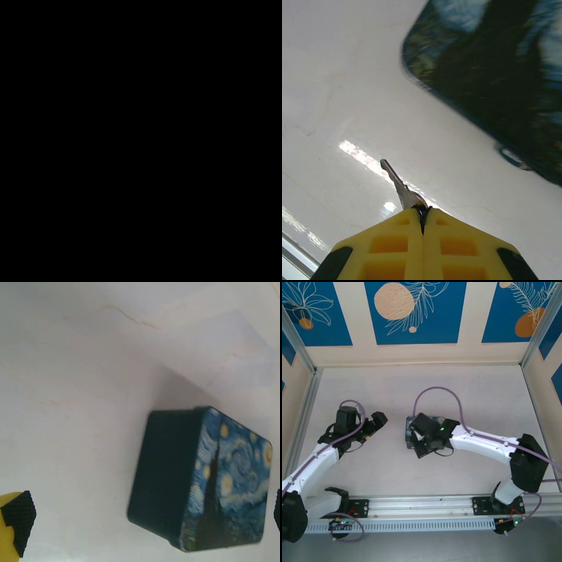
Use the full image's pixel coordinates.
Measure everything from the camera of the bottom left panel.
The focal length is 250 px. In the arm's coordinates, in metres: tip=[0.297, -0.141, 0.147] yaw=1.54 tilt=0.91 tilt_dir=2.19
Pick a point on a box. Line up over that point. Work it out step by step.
Box: at (198, 475)
Going straight down, the gripper lands at: (30, 466)
Error right in the image ~ 0.114 m
Error up in the image ~ -0.015 m
Image right, in the arm's axes = (cos(yaw), sin(yaw)) = (cos(1.54), sin(1.54)) = (0.031, 1.000)
Image up, in the arm's axes = (-sin(yaw), cos(yaw)) = (-1.000, 0.031)
Move = error right * image right + error up * image up = 0.114 * (0.031, 1.000) + (-0.015) * (-1.000, 0.031) = (0.019, 0.114) m
Goal = tip + move = (0.297, -0.141) + (0.019, 0.114) = (0.316, -0.027) m
Distance to move = sqrt(0.019**2 + 0.114**2) = 0.116 m
Lined up to begin with (within 0.02 m)? 0.116 >= 0.02, so no
